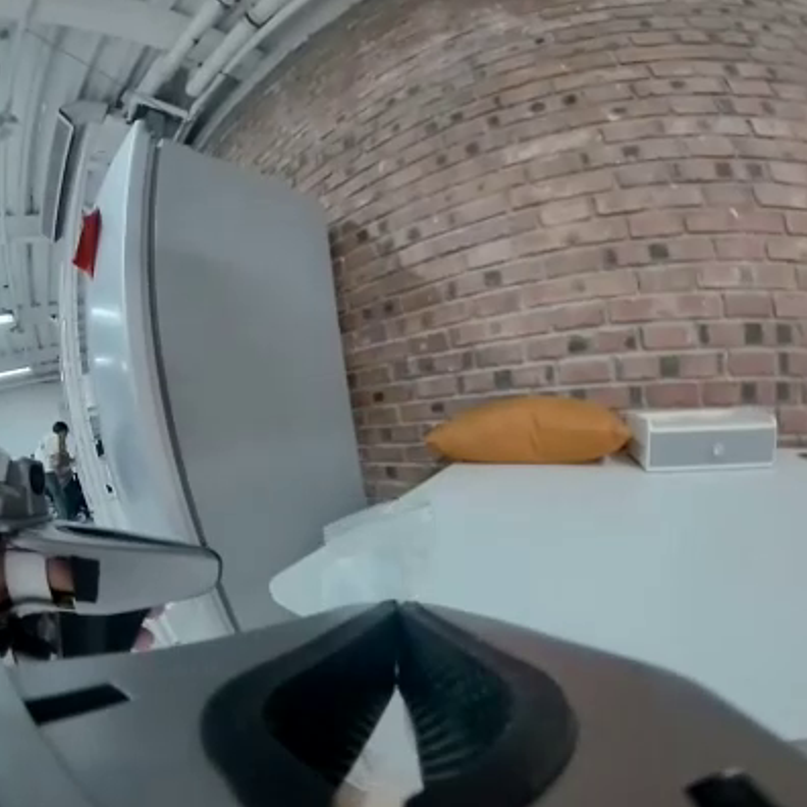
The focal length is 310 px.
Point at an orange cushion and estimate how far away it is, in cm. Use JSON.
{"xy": [518, 428], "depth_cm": 54.5}
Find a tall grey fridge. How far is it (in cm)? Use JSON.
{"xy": [217, 363], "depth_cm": 51.8}
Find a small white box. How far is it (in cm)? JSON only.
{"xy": [669, 439], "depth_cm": 40.6}
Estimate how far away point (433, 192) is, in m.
0.650
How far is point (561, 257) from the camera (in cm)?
55.9
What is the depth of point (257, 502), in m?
0.599
